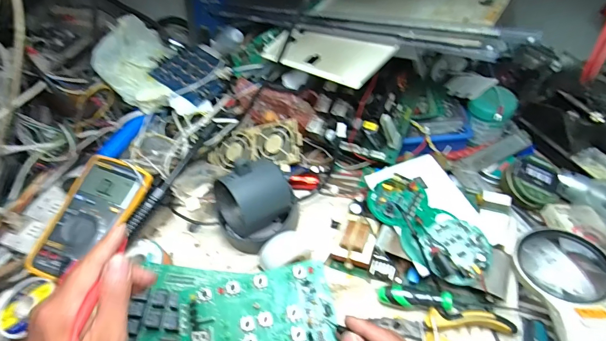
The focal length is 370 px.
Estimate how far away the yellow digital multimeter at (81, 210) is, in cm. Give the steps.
Endpoints: (127, 162), (50, 278)
Physical size ≈ 19.4 cm
Size in pixels = √((127 − 50)² + (278 − 162)²) = 139 px
Depth = focal length × physical size ÷ size in pixels = 370 × 19.4 ÷ 139 = 51.6 cm
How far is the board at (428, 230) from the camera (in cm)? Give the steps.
Endpoints: (373, 188), (478, 279)
Physical size ≈ 16.4 cm
Size in pixels = √((478 − 373)² + (279 − 188)²) = 139 px
Depth = focal length × physical size ÷ size in pixels = 370 × 16.4 ÷ 139 = 43.7 cm
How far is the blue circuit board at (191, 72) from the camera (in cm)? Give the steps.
Endpoints: (167, 58), (219, 93)
Physical size ≈ 10.7 cm
Size in pixels = √((219 − 167)² + (93 − 58)²) = 63 px
Depth = focal length × physical size ÷ size in pixels = 370 × 10.7 ÷ 63 = 62.8 cm
